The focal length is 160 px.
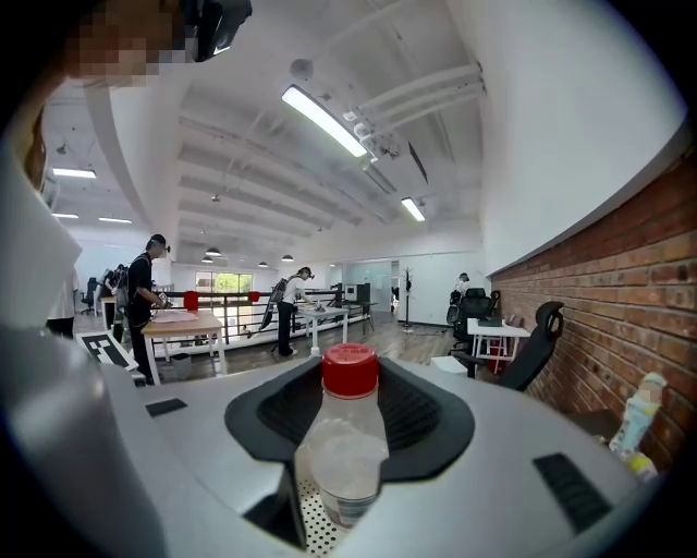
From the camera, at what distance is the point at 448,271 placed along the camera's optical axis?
420.3cm

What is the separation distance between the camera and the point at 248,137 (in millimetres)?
1872

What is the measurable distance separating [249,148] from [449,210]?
184.24 inches

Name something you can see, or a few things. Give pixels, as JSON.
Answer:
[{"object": "bottle", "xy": [343, 464]}]

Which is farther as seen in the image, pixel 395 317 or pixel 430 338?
pixel 395 317

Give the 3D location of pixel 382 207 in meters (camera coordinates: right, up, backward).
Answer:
(0.934, 2.097, -4.667)

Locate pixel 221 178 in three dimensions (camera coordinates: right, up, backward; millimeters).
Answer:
(-3082, 2362, -2955)

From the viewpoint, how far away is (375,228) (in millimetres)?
5714

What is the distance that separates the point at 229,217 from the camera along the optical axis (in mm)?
4319

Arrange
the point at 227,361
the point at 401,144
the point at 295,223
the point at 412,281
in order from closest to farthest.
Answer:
1. the point at 401,144
2. the point at 227,361
3. the point at 412,281
4. the point at 295,223

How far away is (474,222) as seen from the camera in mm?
3763

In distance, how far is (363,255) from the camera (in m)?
5.925

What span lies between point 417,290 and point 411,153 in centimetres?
379.4

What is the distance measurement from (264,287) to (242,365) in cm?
399.7

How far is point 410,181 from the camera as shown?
2283 mm

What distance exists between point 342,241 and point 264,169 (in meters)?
3.816

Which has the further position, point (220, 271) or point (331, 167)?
point (220, 271)

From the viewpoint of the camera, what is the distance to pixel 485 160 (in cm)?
166.1
